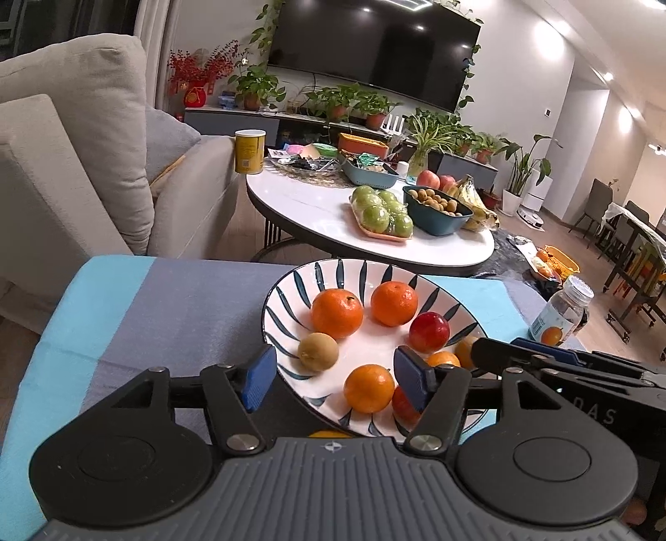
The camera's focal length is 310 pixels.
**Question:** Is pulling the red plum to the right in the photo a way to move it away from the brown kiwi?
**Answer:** yes

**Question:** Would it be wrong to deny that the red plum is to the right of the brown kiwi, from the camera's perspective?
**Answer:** yes

